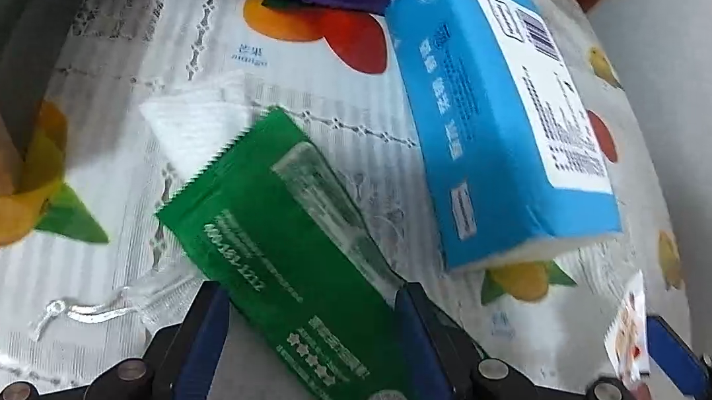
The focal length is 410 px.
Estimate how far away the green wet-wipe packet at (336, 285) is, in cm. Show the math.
Real span ≈ 4.6 cm
Opposite edges: (270, 345), (378, 248)
Span in the image = sqrt((378 - 270)^2 + (345 - 248)^2) = 145 px
Depth = focal length * real span / span in the image = 410 * 4.6 / 145 = 13.0 cm
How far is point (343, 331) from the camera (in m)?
0.122
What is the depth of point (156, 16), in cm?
17.1
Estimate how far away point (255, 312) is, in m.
0.121
